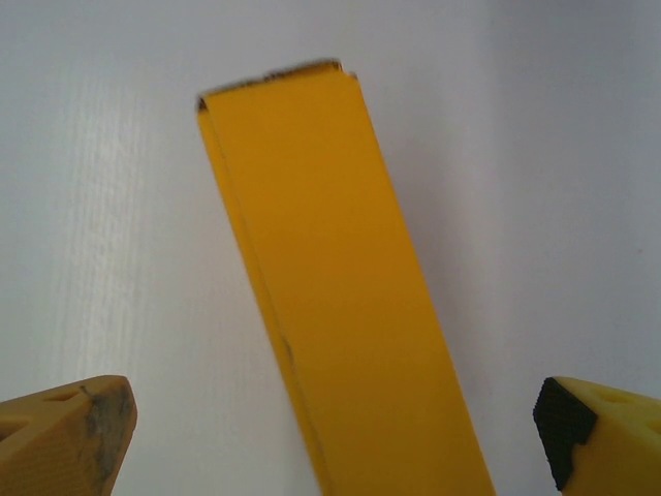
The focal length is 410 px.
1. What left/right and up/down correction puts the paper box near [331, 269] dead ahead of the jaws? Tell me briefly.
0.2cm left and 2.3cm up.
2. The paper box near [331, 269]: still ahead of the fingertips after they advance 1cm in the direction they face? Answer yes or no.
yes
